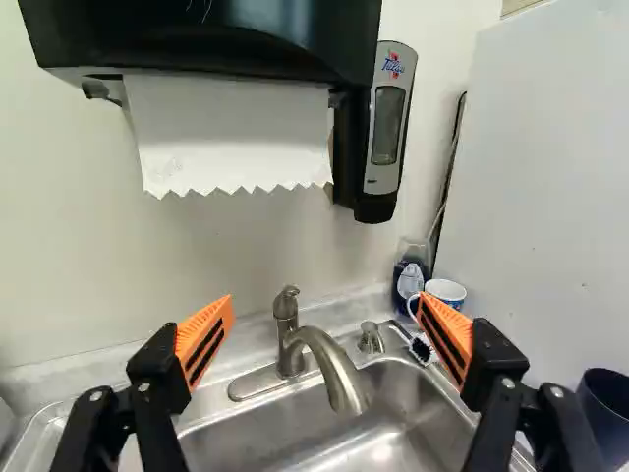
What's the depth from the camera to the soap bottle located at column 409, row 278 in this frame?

599 millimeters

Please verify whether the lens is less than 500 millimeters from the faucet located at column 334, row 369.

Yep

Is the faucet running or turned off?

Turned off

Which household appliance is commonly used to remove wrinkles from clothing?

A clothes iron

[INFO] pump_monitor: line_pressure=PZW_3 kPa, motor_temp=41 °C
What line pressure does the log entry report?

PZW_3 kPa

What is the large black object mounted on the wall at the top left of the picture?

It is a paper towel dispenser.

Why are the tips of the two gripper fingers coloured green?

The tips of the gripper fingers are orange, not green.

